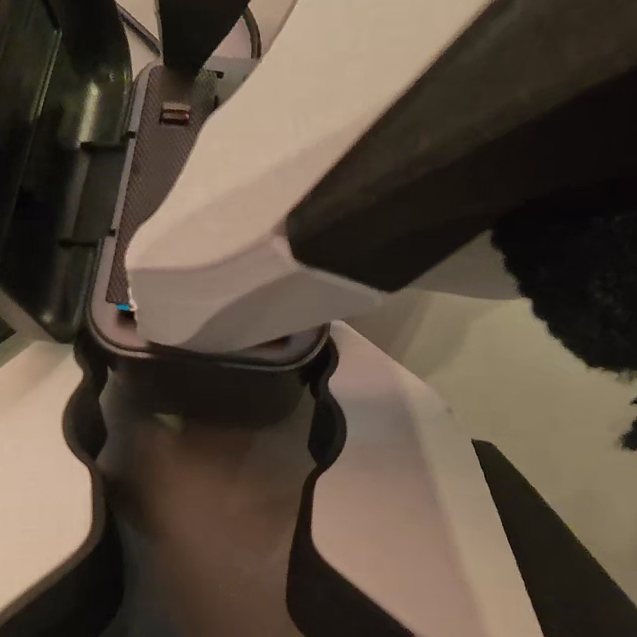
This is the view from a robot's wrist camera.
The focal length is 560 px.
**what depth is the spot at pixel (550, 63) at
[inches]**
1.3 in

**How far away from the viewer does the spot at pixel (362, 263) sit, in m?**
0.052 m

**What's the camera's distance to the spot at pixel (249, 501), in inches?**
5.4 in

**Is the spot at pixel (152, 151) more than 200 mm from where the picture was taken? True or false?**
false

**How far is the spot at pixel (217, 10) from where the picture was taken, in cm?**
10.8 cm

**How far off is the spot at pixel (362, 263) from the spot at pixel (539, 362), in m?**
0.128 m

